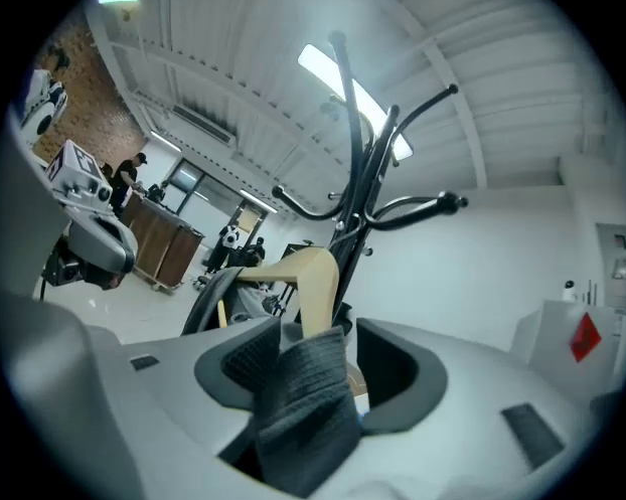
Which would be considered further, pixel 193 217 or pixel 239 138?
pixel 193 217

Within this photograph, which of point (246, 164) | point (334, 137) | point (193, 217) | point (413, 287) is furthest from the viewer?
point (193, 217)

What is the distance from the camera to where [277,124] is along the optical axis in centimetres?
152.3

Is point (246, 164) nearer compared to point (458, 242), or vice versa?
point (458, 242)

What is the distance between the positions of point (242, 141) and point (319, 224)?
233.2 centimetres

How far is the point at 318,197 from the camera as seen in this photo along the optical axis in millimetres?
3208

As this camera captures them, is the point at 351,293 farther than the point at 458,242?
Yes

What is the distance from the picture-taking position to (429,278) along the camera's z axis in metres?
1.12

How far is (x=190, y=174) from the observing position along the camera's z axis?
3597mm

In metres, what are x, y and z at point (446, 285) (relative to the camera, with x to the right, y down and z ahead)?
(1.080, 0.295, 0.975)

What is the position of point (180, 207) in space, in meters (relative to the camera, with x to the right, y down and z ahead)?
(-3.973, -1.235, 3.627)

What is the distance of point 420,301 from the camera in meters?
1.10

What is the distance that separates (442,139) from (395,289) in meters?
1.52

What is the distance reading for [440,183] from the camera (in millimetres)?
1367

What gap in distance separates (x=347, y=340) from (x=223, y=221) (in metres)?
4.58

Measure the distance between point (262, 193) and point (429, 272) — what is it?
14.833 feet

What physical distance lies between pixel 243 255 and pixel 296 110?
2.84 m

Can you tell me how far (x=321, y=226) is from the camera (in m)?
3.21

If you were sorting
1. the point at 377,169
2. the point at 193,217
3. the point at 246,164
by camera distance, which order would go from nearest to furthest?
the point at 377,169 < the point at 246,164 < the point at 193,217

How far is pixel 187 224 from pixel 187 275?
1.81 metres

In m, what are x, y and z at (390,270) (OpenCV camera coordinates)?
(0.817, 0.215, 1.477)

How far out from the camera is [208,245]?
13.763 ft

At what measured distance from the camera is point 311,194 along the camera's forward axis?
10.613 feet
